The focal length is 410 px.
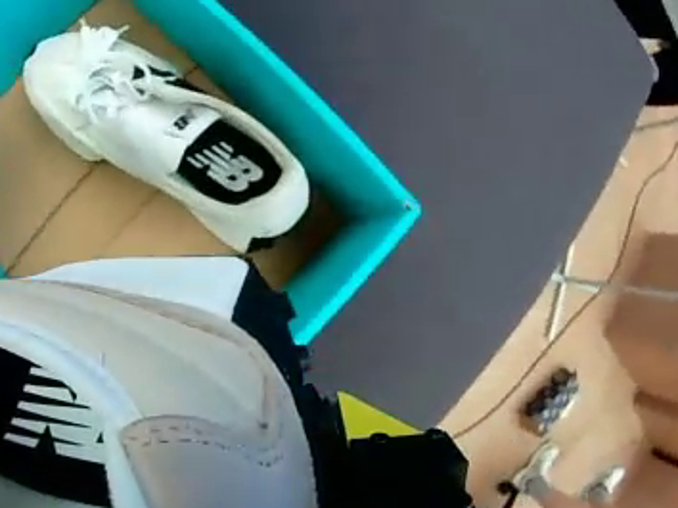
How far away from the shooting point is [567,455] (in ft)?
4.930

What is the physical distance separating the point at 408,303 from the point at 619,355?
1.748m

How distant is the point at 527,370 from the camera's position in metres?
1.392

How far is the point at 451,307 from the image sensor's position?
424 mm

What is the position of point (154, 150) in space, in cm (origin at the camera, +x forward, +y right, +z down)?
(24.5, -12.3, -6.9)

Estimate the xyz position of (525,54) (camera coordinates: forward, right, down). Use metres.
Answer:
(0.444, 0.250, -0.255)

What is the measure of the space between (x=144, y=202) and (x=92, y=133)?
96 millimetres

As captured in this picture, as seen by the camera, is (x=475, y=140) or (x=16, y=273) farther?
(x=475, y=140)

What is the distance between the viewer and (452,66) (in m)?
0.416

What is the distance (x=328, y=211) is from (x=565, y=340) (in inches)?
57.78

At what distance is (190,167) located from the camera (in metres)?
0.307

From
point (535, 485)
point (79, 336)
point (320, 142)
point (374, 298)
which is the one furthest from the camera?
point (535, 485)

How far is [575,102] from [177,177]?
514 millimetres

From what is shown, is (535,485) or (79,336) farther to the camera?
(535,485)

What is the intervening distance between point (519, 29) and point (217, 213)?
459 mm

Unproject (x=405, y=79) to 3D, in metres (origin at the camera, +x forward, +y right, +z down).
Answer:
(0.401, 0.073, -0.185)

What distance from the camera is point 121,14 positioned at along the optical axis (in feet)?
1.041

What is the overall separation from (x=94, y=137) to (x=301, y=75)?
0.210 meters

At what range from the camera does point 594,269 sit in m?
1.454

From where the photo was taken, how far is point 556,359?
1430mm

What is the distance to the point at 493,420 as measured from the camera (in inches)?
53.51

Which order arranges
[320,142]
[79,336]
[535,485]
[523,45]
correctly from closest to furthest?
[79,336], [320,142], [523,45], [535,485]
